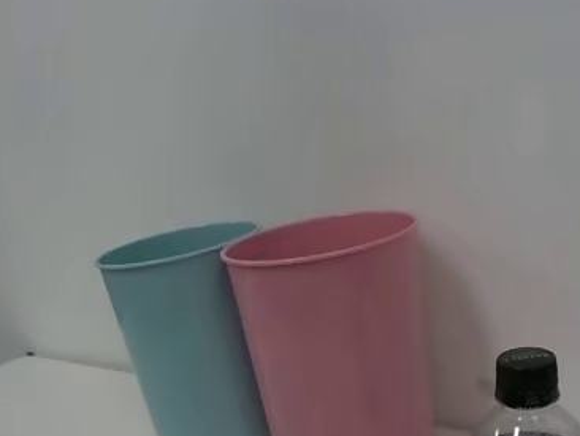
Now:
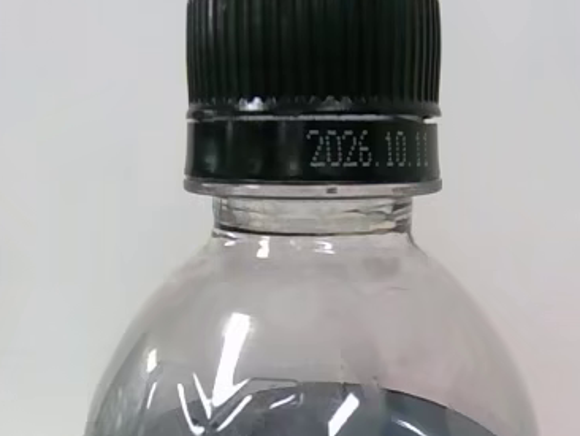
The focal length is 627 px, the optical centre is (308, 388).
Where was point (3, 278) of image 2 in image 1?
[71, 127]
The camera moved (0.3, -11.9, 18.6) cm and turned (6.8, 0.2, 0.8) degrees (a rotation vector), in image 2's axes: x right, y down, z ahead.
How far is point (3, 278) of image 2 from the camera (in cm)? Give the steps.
In image 1: (71, 127)
Lens distortion: small
Without the rotation = (71, 127) rotated by (-6.8, -0.2, -0.8) degrees = (75, 213)
Shift in x = 75 − 3 = 72 px
Pixels from centre = 75 − 308 = -233 px
Depth = (focal length × move right − pixels from centre × move ahead) / shift = (627 × 0.3 − (-233) × 18.6) / 72 = (188.1 − (-4333.8)) / 72 = 4521.9 / 72 = 62.8 cm
